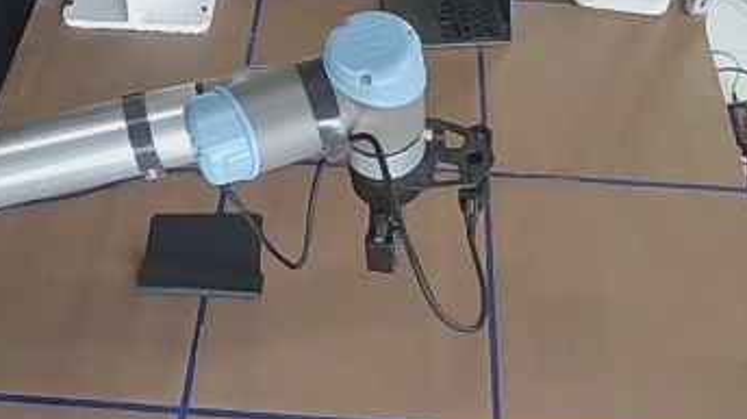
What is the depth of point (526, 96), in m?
1.329
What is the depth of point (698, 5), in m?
1.420
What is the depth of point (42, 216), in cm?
119.0
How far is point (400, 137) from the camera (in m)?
0.667
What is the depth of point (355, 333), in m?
1.085
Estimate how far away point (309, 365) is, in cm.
105.8
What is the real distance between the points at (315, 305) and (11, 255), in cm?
44.4
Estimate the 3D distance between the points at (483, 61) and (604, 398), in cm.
60.3
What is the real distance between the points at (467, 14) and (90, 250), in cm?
76.4
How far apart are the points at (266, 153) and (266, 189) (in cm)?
60.1
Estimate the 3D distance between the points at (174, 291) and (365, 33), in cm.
62.0
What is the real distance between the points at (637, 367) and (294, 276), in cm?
47.6
